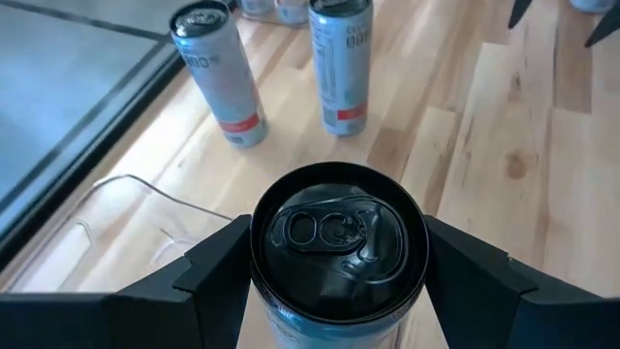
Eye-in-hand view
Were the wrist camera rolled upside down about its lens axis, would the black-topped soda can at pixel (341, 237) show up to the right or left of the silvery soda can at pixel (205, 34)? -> Left
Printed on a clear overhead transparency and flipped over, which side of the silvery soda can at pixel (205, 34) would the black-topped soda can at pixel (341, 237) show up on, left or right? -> Left
